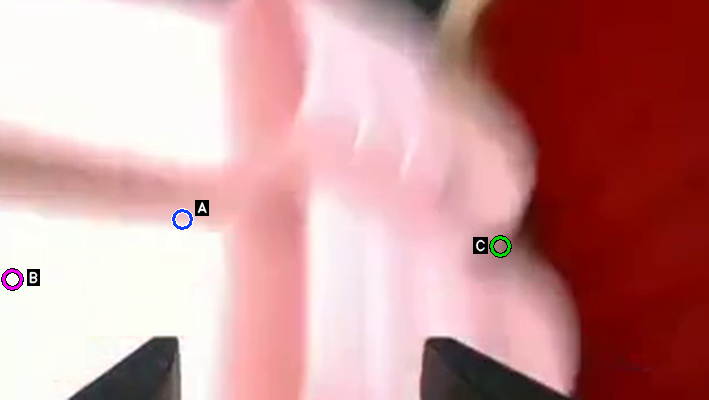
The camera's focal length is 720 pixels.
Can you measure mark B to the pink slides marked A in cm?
6.4 cm
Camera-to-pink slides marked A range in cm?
25.0 cm
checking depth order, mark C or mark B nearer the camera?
mark B
